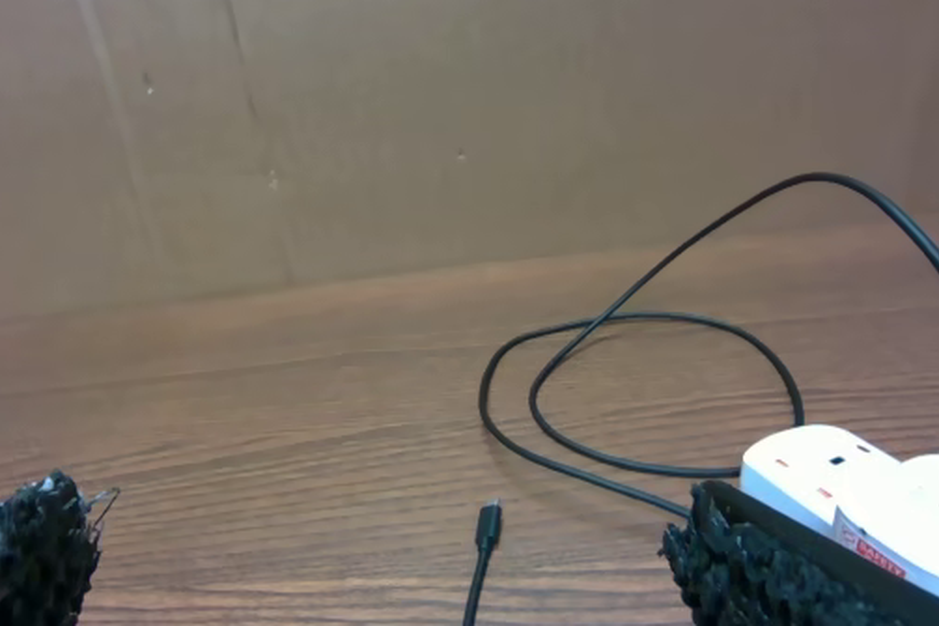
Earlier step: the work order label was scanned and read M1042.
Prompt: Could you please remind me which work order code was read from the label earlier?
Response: It was M1042

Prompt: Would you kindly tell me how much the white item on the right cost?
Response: I can't tell from the photo

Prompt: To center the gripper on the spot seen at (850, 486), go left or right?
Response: right

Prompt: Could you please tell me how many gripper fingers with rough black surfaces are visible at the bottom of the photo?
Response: Two fingers

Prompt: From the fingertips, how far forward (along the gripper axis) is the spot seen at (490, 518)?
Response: 16.8 centimeters ahead.

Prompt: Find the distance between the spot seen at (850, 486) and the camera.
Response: It's roughly 25.0 centimeters from the lens.

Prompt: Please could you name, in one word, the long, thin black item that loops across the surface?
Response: Cable

